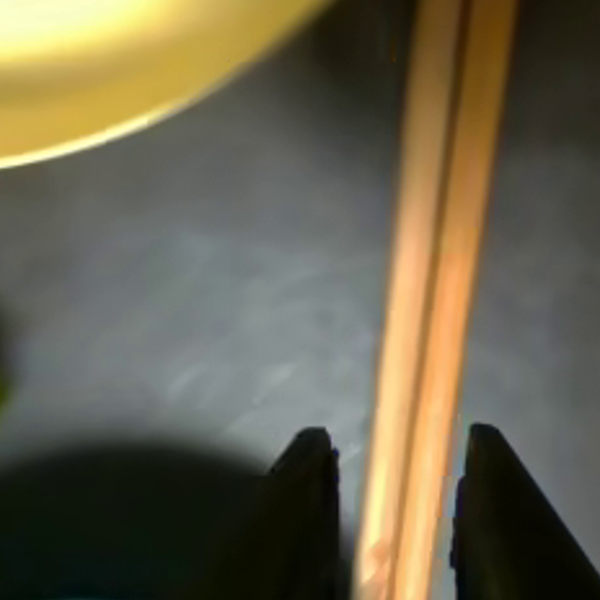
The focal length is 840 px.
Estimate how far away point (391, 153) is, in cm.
14.5
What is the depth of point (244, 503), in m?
0.162
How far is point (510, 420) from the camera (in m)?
0.157
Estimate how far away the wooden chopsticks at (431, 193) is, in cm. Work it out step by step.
Real size ≈ 1.5 cm
Opposite edges: (400, 189), (487, 201)
Apparent size = sqrt((487 - 400)^2 + (201 - 189)^2) = 88 px
Depth = focal length * real size / apparent size = 840 * 1.5 / 88 = 14.3 cm
